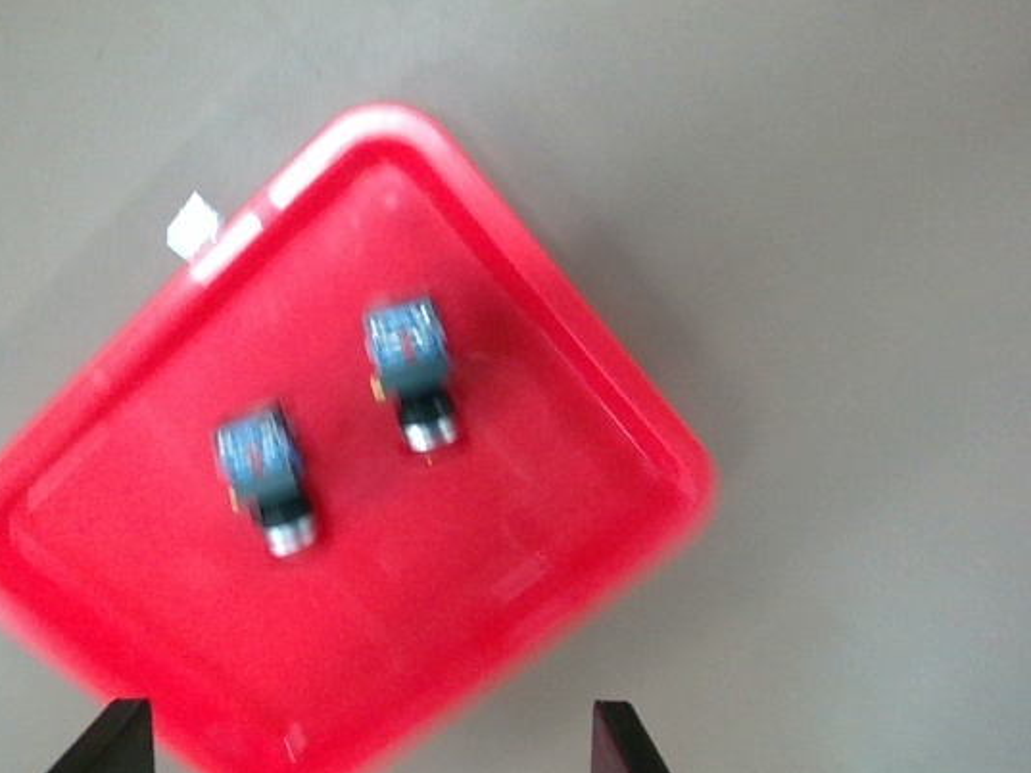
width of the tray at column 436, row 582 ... 32.7 cm
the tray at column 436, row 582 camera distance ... 41.7 cm
